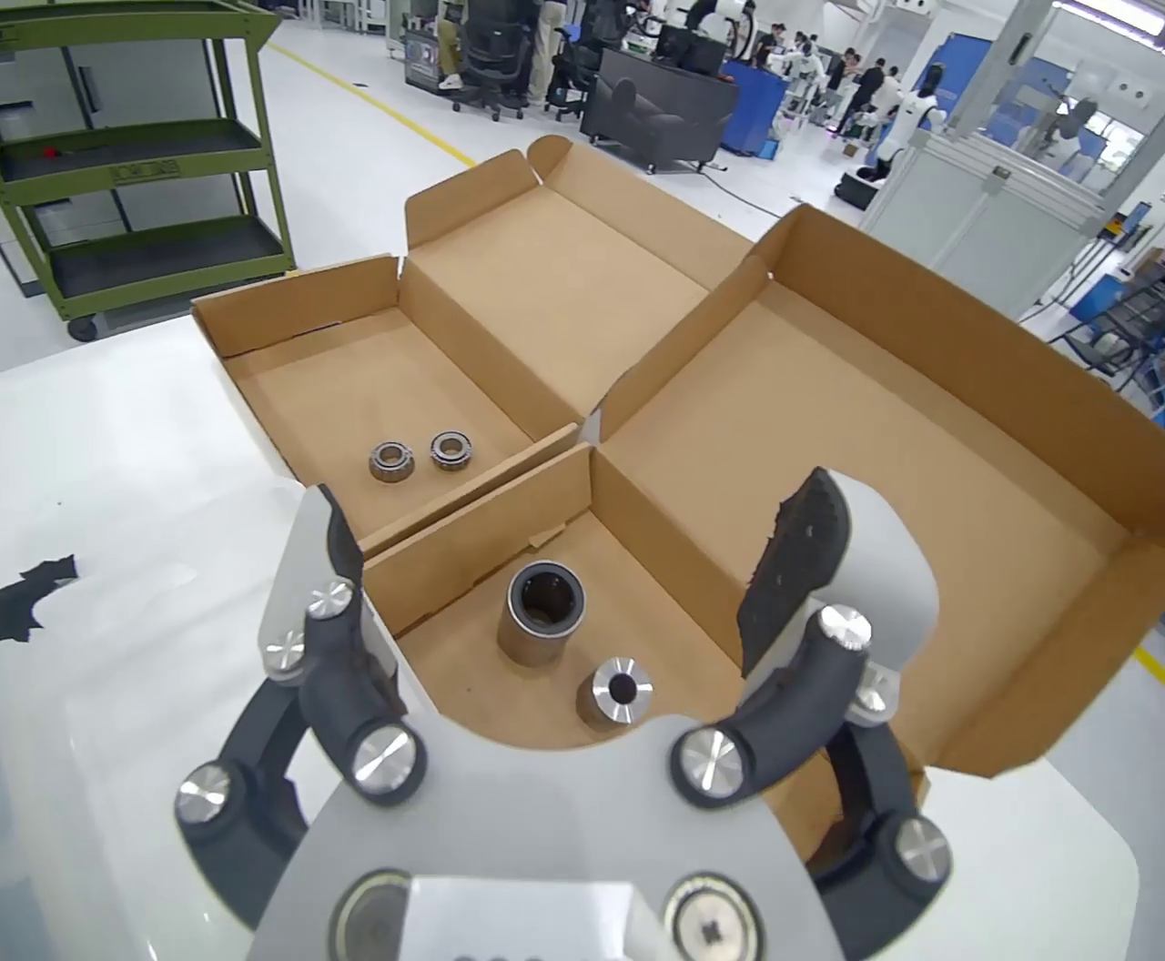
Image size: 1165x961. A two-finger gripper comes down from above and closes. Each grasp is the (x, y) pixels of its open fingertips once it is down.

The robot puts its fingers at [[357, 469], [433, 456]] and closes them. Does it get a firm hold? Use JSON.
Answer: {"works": false, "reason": "blocked"}

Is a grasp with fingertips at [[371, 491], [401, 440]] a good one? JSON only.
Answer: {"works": true}

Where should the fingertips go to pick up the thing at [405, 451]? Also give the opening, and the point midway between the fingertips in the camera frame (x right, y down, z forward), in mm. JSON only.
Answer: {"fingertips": [[356, 474], [424, 459]], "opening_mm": 58, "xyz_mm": [-156, 4, 385]}

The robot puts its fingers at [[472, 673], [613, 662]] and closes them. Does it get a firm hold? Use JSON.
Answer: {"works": false, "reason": "slips"}

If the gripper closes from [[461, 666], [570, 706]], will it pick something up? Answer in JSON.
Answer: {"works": false, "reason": "misses"}

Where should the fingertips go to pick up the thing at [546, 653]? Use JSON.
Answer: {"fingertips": [[491, 596], [591, 632]]}

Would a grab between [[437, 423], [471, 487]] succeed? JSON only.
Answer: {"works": true}

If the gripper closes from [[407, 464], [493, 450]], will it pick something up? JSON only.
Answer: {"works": false, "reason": "blocked"}

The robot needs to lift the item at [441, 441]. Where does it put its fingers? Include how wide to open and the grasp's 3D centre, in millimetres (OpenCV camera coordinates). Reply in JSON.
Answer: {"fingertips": [[422, 456], [479, 451]], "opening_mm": 51, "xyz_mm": [-108, -7, 403]}

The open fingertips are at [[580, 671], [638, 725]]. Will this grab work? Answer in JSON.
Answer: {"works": true}

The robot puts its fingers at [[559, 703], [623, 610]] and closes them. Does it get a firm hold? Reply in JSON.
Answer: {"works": false, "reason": "slips"}

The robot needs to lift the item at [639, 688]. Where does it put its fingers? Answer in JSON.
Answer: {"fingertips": [[585, 658], [634, 740]]}

